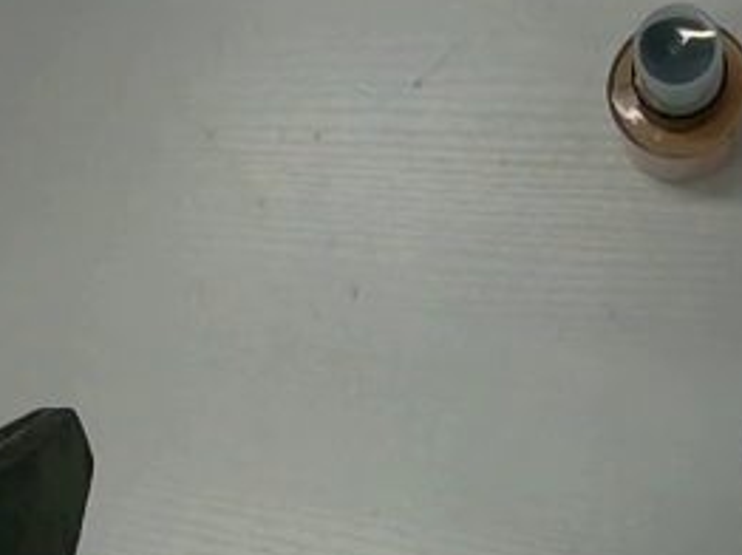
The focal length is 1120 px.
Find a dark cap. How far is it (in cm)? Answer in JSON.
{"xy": [678, 92], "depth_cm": 24.5}
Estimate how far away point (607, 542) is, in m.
0.332
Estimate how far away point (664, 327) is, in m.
0.329
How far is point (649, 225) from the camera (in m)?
0.331
